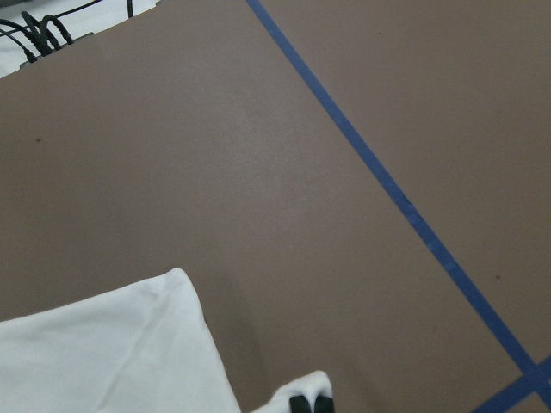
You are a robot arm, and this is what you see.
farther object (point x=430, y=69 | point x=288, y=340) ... point x=430, y=69
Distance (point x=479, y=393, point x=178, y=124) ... 0.276 metres
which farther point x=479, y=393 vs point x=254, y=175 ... point x=254, y=175
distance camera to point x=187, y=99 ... 0.324 metres
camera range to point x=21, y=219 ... 0.291 metres
